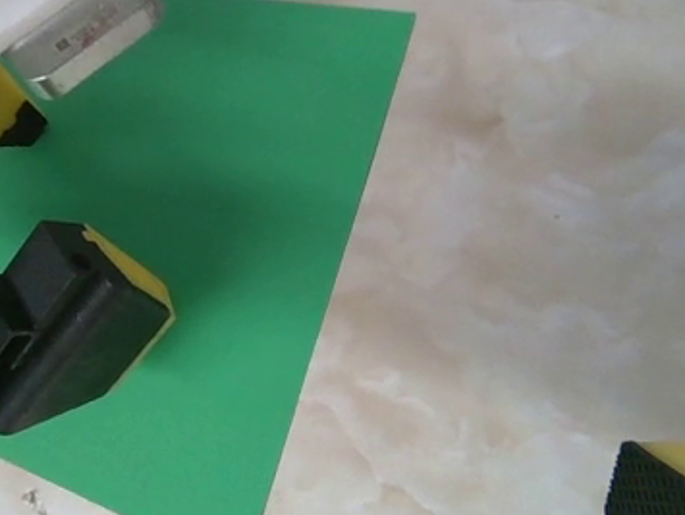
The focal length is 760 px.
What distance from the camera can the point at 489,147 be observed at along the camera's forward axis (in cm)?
24.7

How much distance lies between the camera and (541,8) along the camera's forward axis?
0.26 meters

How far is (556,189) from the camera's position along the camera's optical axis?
23.8 cm

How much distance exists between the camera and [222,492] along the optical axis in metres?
0.24

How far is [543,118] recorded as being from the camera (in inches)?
9.66

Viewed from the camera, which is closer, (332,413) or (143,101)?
(332,413)

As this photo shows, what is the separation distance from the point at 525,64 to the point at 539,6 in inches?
0.86

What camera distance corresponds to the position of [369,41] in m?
0.27

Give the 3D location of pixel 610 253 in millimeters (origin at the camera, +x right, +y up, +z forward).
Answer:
(76, 2, 230)

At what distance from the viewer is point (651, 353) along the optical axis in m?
0.22

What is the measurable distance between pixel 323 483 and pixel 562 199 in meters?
0.11

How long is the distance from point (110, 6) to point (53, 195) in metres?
0.12

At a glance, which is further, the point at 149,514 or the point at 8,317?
the point at 149,514

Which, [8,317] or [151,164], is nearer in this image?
[8,317]

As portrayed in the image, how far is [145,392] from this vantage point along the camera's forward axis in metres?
0.25

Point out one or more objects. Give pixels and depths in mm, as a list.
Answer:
- sheet (244, 205): 262 mm

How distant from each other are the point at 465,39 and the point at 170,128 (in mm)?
111

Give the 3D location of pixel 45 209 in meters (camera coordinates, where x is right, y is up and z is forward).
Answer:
(-0.115, 0.018, 0.282)
